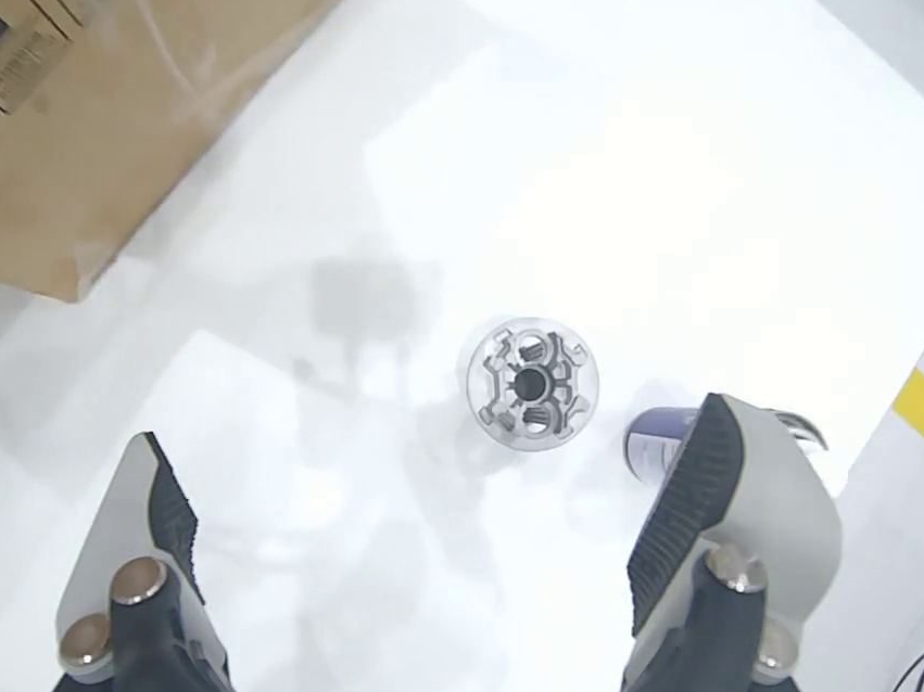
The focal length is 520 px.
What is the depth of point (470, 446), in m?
0.288
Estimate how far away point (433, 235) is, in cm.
28.7
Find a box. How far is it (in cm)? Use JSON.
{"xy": [43, 12], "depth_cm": 14.5}
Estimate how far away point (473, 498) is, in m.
0.287
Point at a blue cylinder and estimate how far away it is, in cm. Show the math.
Pixel: (654, 445)
Opposite edges: (635, 476), (671, 407)
Span in pixels = √((671 - 635)² + (476 - 407)²) = 78 px
Real span ≈ 4.3 cm
Distance = focal length × real span / span in pixels = 520 × 4.3 / 78 = 28.7 cm
